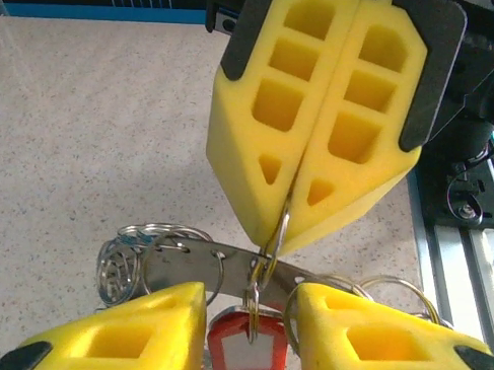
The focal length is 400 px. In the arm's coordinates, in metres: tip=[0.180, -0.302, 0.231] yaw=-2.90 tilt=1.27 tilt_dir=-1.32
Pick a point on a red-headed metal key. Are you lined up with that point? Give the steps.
Red-headed metal key: at (245, 353)
Going straight down, the gripper lands at: (252, 320)
Gap right in the picture ≈ -0.003 m
Gap up in the picture ≈ -0.003 m
Picture right, in the arm's axes = (cos(yaw), sin(yaw)) = (cos(-2.90), sin(-2.90)) = (-0.971, -0.239)
Picture up, in the arm's axes = (-sin(yaw), cos(yaw)) = (0.239, -0.971)
Move = gap right * picture right + gap up * picture up = -0.003 * (-0.971, -0.239) + (-0.003) * (0.239, -0.971) = (0.002, 0.004) m
Goal = tip + move = (0.180, -0.302) + (0.002, 0.004) = (0.182, -0.298) m
Distance to move = sqrt(0.002^2 + 0.004^2) = 0.004 m
Lined up (within 0.02 m)? 0.004 < 0.02, so yes
